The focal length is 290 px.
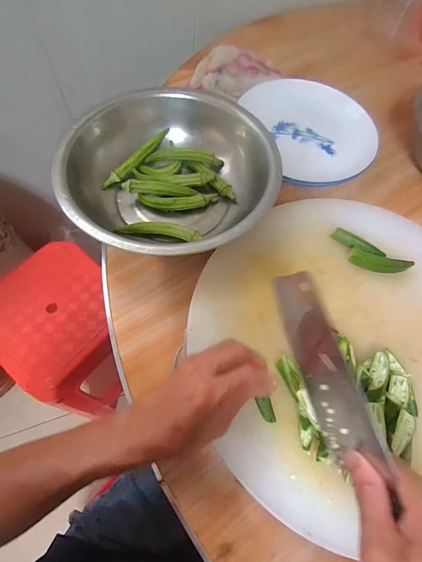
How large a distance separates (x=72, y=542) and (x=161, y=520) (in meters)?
0.133

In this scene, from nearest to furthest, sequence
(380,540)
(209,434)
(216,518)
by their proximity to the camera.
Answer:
1. (380,540)
2. (209,434)
3. (216,518)

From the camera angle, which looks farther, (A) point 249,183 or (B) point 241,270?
(A) point 249,183

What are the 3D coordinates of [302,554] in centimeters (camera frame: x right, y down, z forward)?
(9.2, 27.2, 28.9)

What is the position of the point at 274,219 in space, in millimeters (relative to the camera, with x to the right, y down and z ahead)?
(88, -86, 402)

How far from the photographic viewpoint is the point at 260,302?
37.0cm

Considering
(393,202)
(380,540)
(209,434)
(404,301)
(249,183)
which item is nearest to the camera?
(380,540)

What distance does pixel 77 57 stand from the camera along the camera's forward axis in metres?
0.678

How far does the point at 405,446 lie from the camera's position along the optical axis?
0.968 feet

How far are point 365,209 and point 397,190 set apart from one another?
0.126 metres

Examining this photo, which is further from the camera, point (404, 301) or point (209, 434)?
point (404, 301)

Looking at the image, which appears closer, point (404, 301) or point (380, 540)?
point (380, 540)

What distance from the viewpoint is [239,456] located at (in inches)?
11.83

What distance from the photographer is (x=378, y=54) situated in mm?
639

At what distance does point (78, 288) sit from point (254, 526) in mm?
548

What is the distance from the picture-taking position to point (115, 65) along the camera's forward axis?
720 mm

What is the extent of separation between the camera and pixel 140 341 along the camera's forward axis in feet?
1.210

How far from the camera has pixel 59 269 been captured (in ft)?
2.174

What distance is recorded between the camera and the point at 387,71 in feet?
2.036

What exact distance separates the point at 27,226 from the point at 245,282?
0.913 m

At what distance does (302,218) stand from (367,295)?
13.6cm

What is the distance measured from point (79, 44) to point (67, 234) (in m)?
0.582

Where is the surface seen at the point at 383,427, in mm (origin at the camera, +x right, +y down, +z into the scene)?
(173, 148, 292)
